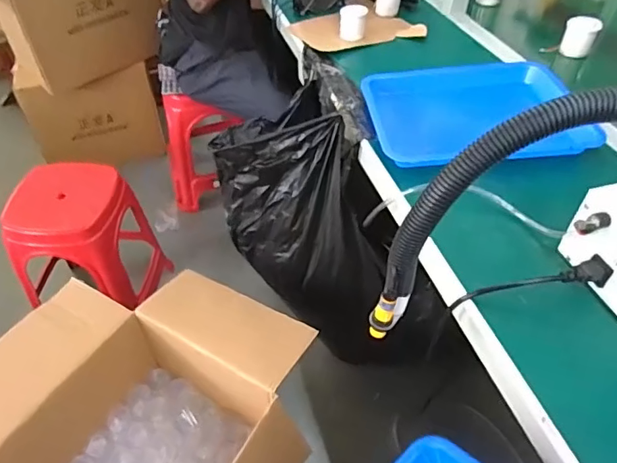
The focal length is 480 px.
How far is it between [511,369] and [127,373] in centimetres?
77.8

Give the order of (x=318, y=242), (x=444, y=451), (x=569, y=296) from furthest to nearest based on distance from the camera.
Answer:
(x=318, y=242) > (x=569, y=296) > (x=444, y=451)

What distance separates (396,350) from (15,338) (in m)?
0.86

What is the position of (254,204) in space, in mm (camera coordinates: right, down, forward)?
(-129, -59, 1080)

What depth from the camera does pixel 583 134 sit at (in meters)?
0.79

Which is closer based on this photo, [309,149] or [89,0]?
[309,149]

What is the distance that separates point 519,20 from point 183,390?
6.660 ft

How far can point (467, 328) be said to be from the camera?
2.079ft

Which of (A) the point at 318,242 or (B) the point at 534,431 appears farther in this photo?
(A) the point at 318,242

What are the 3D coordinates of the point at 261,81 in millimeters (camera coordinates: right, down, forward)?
(-154, -452, 1465)

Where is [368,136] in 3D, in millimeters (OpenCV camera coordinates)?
(95, -161, 843)

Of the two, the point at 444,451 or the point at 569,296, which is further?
the point at 569,296

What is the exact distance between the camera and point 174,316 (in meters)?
0.96

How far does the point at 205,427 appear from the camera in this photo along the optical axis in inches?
38.96

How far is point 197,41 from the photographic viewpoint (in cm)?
135.6

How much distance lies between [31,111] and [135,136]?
0.39 meters

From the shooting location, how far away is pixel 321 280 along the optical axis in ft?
3.71

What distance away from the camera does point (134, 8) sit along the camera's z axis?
160.0cm

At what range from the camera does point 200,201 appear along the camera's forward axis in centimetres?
166.1

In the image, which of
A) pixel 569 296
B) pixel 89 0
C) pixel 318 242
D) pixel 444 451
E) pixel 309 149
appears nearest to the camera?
pixel 444 451

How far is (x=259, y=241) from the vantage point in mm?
1130

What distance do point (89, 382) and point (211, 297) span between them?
11.61 inches

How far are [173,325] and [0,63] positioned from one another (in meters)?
2.18
